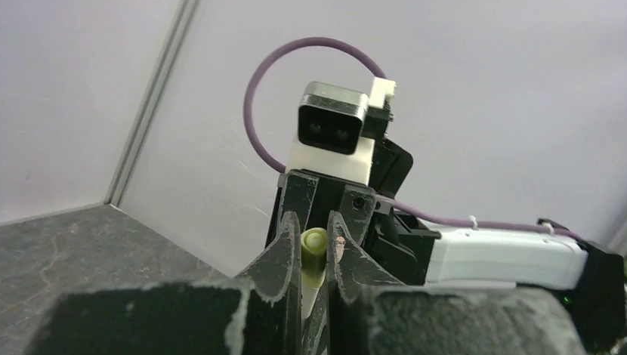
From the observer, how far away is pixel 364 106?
20.3 centimetres

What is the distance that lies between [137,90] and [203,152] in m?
0.202

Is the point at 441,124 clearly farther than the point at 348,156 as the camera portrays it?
Yes

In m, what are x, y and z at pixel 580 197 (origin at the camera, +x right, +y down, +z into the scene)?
(0.521, 0.039, 0.618)

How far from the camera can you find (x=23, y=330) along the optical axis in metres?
0.440

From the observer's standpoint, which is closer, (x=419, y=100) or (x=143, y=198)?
(x=419, y=100)

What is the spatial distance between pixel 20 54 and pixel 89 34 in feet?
0.383

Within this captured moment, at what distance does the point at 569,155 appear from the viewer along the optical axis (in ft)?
2.020

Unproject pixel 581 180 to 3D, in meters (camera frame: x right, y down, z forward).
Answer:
(0.520, 0.007, 0.615)

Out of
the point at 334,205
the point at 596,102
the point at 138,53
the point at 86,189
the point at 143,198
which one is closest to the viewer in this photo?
the point at 334,205

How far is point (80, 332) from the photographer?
32 millimetres

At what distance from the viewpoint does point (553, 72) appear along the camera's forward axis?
608 millimetres

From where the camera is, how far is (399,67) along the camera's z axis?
2.201 feet

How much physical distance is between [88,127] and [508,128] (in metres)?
0.855

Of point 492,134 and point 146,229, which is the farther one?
point 146,229

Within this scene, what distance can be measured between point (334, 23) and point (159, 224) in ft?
2.102

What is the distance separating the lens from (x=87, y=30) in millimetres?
588

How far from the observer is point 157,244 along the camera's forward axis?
0.748m

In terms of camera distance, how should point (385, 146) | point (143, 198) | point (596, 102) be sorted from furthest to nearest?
1. point (143, 198)
2. point (596, 102)
3. point (385, 146)

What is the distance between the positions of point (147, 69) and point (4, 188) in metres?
0.356

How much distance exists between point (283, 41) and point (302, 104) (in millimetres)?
580

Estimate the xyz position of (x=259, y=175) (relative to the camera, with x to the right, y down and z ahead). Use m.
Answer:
(-0.125, -0.004, 0.761)

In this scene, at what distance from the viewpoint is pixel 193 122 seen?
786mm
